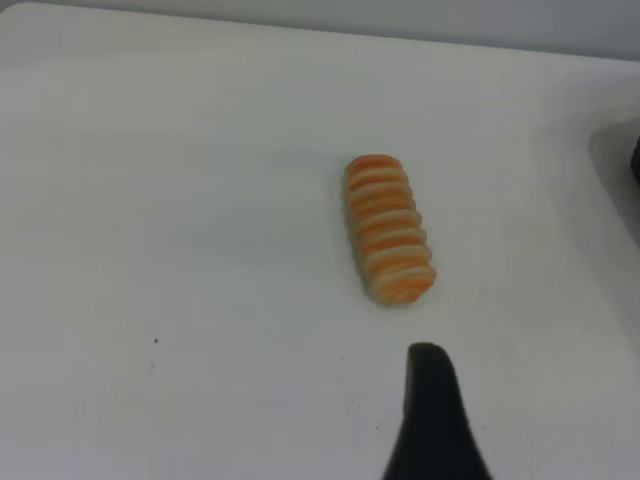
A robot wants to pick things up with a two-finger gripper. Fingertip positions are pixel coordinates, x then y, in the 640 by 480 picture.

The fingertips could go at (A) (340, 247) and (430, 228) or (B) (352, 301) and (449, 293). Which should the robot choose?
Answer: A

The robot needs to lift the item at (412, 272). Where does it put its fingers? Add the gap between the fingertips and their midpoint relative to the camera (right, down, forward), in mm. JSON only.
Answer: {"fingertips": [[342, 236], [425, 227]], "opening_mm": 79, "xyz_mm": [52, -14, 558]}

